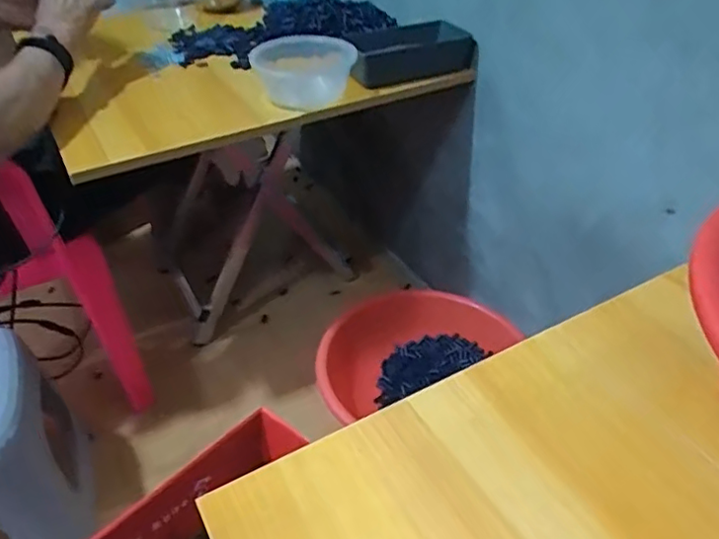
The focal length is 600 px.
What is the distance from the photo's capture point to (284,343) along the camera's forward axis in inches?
48.38

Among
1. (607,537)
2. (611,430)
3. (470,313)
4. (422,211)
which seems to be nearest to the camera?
(607,537)

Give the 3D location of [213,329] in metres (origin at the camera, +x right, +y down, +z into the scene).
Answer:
(-0.283, 0.116, 1.167)

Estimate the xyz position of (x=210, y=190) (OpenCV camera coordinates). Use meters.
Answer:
(-0.324, -0.173, 1.310)

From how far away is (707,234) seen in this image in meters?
0.379

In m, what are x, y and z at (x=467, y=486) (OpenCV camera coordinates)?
(0.069, 0.138, 0.382)

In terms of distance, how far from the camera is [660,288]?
503 mm

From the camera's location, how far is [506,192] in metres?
0.925

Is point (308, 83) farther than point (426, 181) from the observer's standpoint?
No

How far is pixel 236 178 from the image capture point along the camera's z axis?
129.7 cm

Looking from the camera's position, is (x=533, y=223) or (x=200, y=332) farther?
(x=200, y=332)

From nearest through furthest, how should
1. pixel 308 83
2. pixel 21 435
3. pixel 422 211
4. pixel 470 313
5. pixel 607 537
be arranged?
pixel 607 537
pixel 21 435
pixel 308 83
pixel 470 313
pixel 422 211

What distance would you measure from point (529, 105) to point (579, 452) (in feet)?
1.777

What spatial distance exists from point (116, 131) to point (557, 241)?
0.616 m

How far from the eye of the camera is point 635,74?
23.44 inches

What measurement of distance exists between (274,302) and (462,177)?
471mm

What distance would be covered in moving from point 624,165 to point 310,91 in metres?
0.421

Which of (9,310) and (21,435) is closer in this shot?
(21,435)

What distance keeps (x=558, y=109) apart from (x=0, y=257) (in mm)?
755

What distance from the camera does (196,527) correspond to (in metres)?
0.759

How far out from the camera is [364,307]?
1048 mm

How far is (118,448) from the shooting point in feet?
3.433

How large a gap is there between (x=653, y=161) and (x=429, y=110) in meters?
0.545
